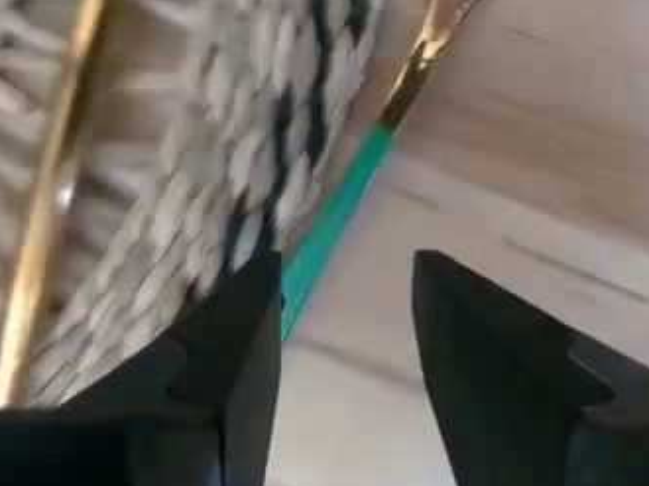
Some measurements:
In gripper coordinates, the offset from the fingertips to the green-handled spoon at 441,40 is 1.6 centimetres to the right, 3.7 centimetres up and 1.5 centimetres forward.
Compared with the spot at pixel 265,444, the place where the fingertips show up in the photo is higher.
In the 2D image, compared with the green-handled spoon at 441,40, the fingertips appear lower.
